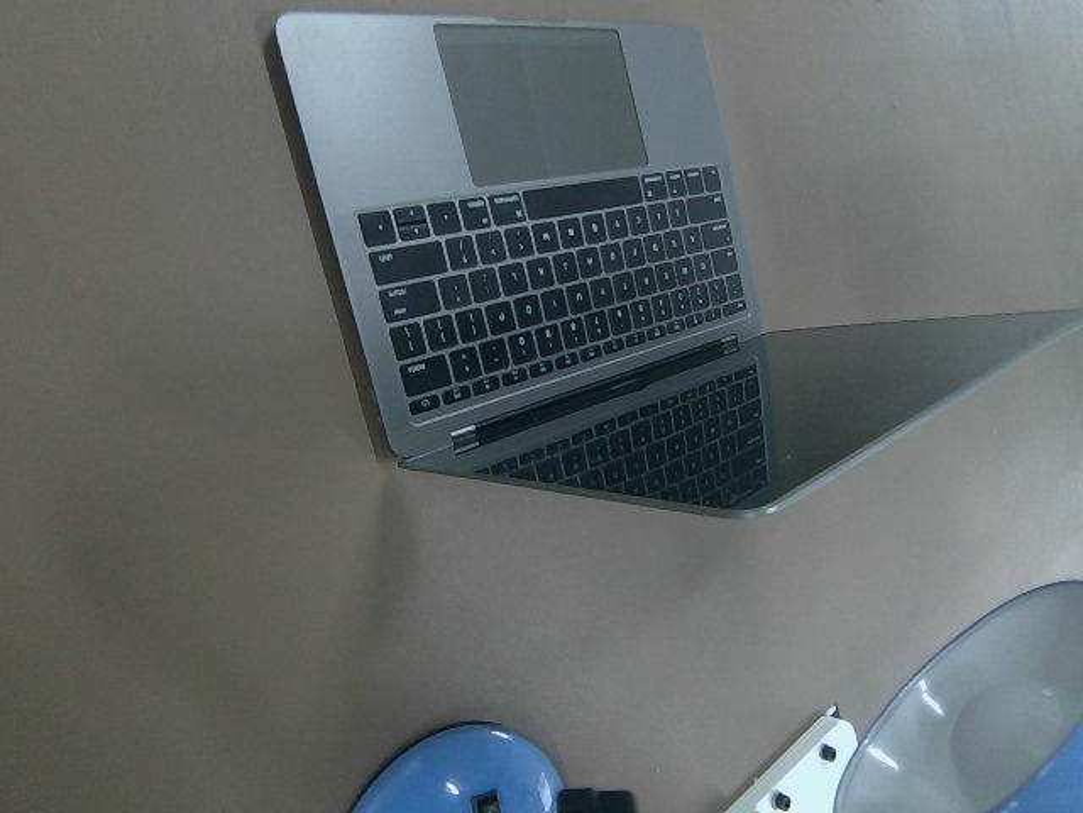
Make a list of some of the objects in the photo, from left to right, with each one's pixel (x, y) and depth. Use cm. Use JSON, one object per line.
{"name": "blue computer mouse", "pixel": [469, 768], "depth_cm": 38.6}
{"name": "gray laptop", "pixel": [547, 271], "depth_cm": 40.8}
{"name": "white plastic bracket", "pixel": [806, 778], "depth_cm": 59.7}

